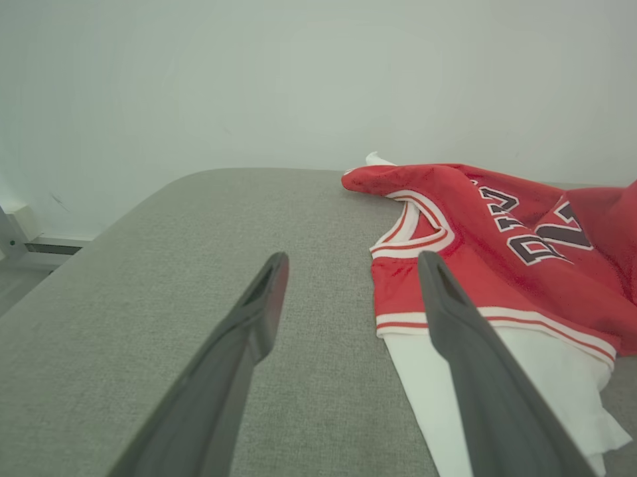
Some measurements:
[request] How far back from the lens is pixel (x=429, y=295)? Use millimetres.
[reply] approximately 99mm
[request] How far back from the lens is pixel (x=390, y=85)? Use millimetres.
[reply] approximately 577mm
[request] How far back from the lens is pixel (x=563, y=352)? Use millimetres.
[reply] approximately 180mm
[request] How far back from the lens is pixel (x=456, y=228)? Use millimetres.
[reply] approximately 294mm
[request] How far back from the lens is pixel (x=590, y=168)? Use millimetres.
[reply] approximately 587mm
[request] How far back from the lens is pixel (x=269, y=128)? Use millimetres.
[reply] approximately 648mm
